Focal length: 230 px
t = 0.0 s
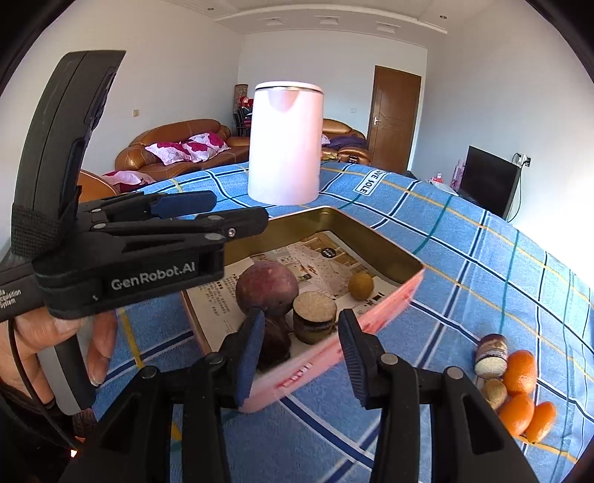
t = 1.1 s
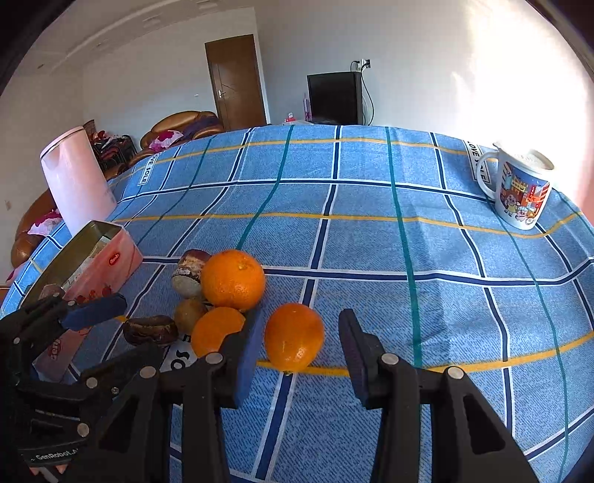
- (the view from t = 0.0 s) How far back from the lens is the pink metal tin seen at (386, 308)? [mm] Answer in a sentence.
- That's 161 mm.
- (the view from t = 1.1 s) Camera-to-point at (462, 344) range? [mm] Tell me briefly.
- Estimated at 115 mm.
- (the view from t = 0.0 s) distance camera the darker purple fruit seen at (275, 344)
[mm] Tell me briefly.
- Depth: 141 mm.
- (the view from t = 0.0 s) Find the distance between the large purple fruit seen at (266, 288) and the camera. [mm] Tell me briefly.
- Maybe 160 mm.
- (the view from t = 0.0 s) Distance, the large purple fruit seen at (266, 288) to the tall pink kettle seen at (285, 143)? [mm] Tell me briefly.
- approx 266 mm
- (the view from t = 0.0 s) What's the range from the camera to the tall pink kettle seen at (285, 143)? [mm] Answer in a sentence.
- The depth is 333 mm.
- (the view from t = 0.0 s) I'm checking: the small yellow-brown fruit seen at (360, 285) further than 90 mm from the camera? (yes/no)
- Yes
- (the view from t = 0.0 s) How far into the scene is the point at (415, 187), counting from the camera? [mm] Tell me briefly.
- Maybe 382 mm.
